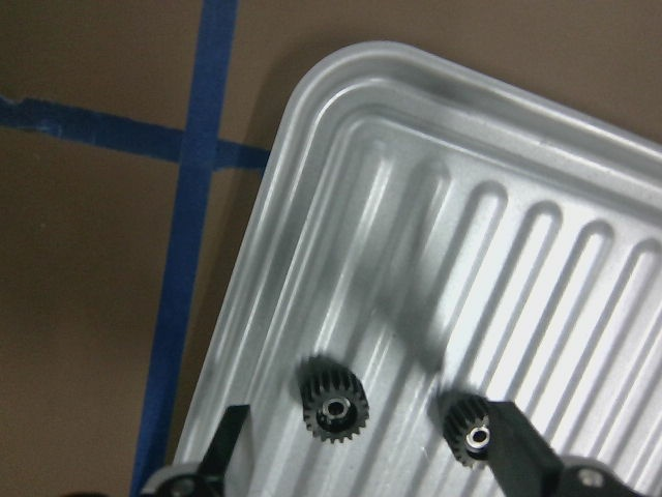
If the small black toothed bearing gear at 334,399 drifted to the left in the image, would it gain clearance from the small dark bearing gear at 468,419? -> Yes
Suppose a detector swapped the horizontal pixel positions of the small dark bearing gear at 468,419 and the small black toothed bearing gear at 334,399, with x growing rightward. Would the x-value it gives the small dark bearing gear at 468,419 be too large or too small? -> Too small
